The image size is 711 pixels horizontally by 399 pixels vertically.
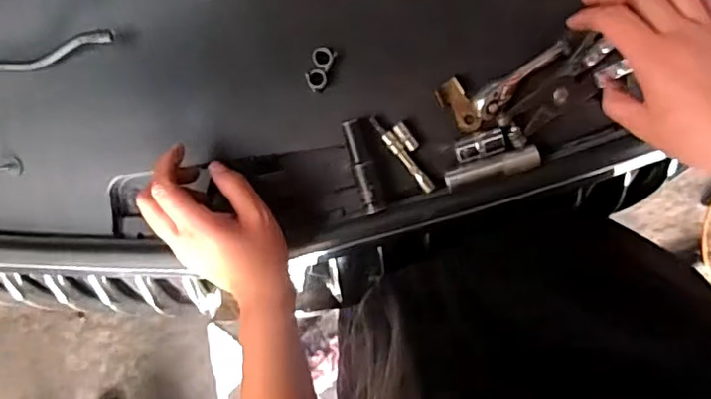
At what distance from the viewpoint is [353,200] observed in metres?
0.53

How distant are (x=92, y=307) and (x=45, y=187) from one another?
143 millimetres

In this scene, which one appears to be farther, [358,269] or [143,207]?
[358,269]

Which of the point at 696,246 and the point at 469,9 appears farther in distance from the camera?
the point at 696,246

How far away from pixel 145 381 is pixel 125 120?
46.65 inches

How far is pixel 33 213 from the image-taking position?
0.55 meters

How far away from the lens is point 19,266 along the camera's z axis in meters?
0.58

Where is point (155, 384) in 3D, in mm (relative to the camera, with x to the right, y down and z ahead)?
(-513, 474, 1534)

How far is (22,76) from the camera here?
51.8 centimetres

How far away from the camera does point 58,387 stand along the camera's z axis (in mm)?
1534

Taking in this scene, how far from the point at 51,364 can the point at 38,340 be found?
70 mm

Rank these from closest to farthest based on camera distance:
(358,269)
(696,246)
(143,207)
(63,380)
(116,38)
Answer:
(143,207) → (116,38) → (358,269) → (696,246) → (63,380)

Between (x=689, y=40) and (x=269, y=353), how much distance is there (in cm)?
36.4

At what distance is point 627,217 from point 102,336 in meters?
1.29

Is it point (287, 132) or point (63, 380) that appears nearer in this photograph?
point (287, 132)

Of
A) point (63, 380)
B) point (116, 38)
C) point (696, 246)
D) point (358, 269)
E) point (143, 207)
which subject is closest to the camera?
point (143, 207)

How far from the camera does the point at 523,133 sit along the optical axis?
48.5cm

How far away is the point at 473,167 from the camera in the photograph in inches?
19.44

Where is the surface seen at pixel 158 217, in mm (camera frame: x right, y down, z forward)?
(-151, 14, 459)

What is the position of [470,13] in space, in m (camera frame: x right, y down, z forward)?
(0.096, -0.156, 0.502)

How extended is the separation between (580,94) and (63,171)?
449 mm

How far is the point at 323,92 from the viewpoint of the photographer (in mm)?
503

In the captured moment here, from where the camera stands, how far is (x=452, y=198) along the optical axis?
495 millimetres
